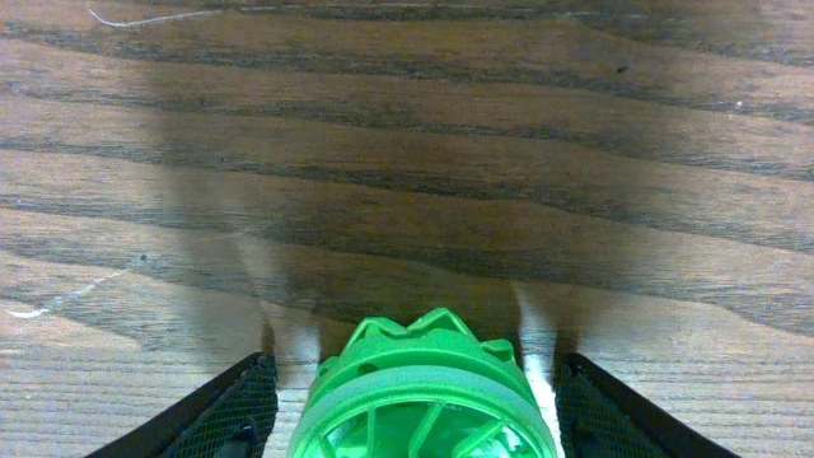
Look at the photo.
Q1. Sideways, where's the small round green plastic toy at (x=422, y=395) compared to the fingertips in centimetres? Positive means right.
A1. +0.3

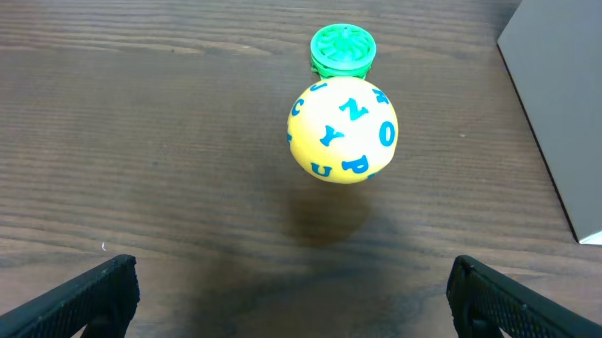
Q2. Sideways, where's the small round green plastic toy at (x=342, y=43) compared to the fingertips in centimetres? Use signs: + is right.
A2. +4.3

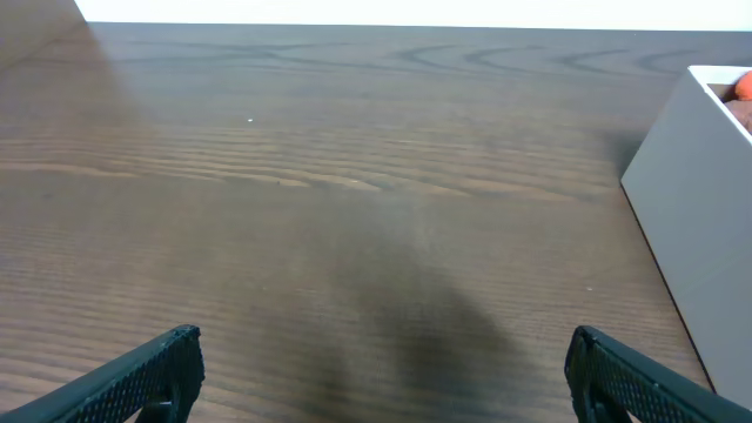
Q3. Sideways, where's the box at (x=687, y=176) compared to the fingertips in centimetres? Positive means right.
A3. +19.1

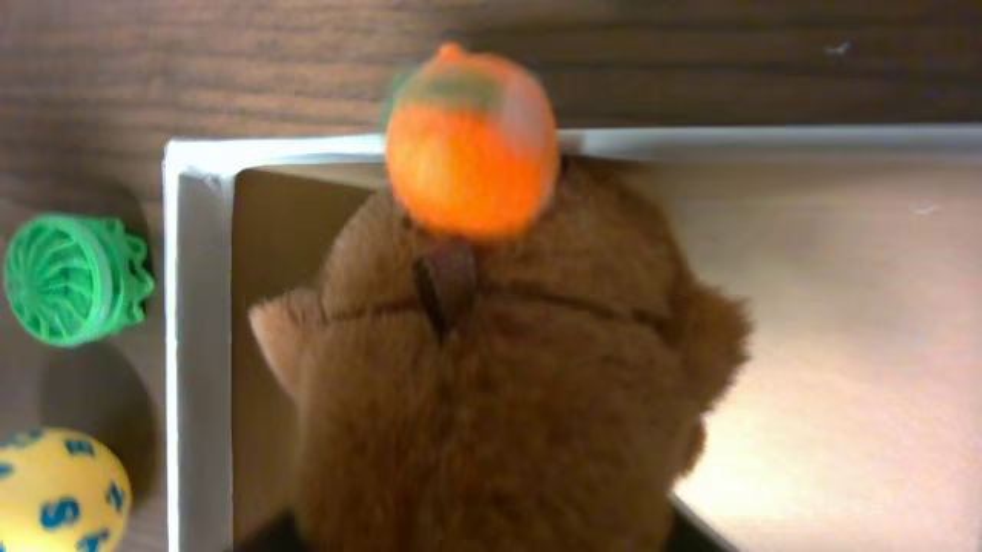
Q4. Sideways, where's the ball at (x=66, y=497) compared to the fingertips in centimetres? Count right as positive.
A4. -15.4

